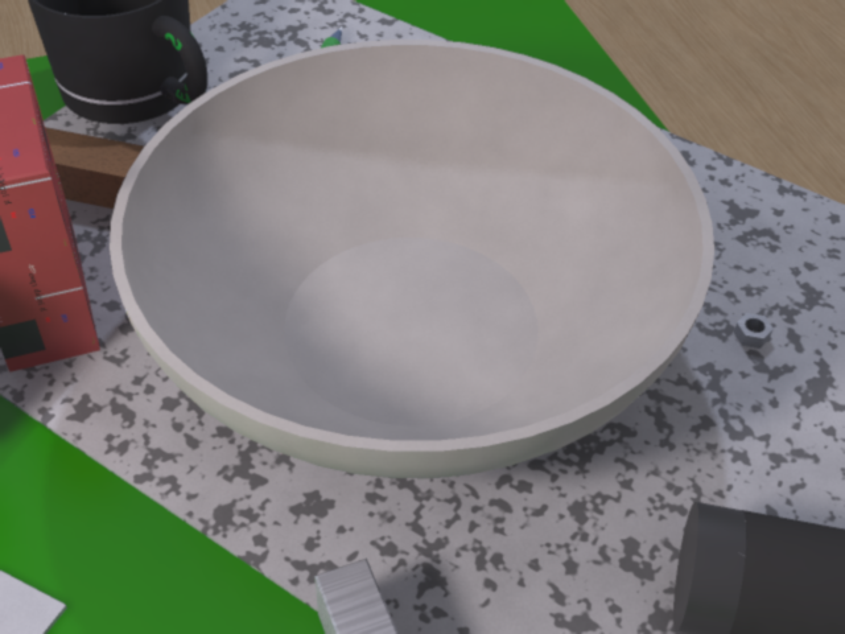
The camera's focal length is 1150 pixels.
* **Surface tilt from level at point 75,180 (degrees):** 90°
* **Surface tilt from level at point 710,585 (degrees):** 45°
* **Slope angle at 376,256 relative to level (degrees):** 0°
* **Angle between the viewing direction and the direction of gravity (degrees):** 43°
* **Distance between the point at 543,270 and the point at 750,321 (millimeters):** 88 mm
